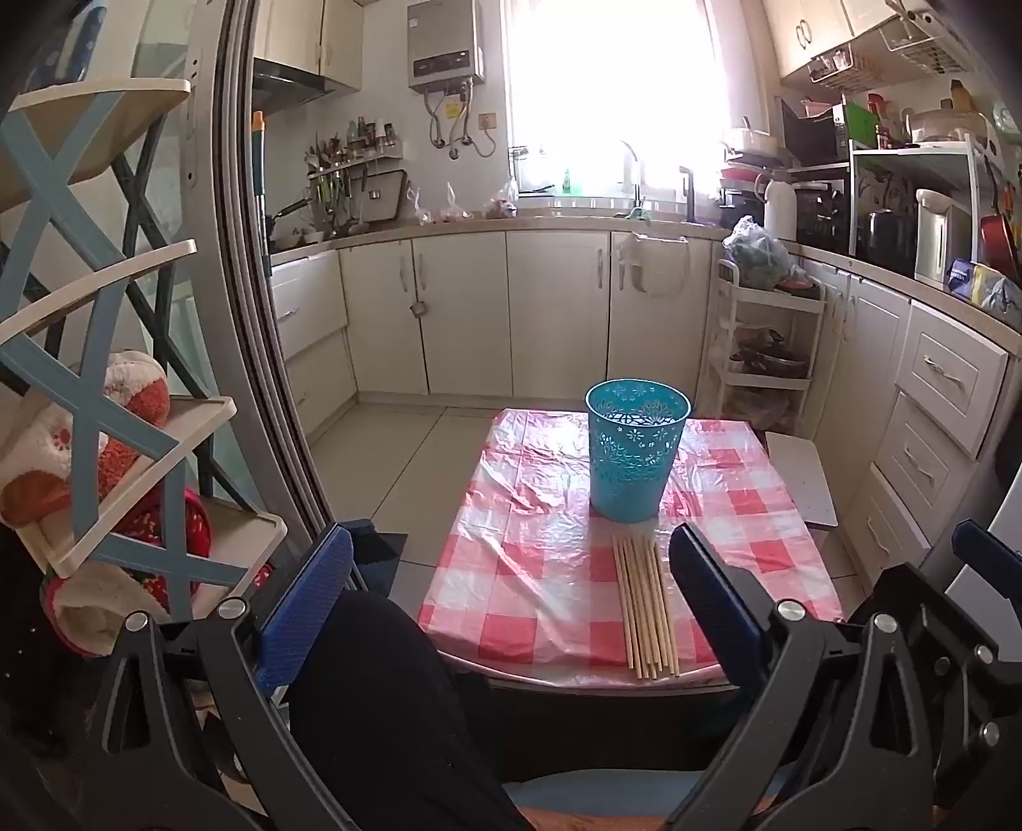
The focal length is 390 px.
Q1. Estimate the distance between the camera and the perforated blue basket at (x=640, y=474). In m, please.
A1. About 0.447 m.

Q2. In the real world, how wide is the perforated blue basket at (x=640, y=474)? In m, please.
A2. About 0.108 m.

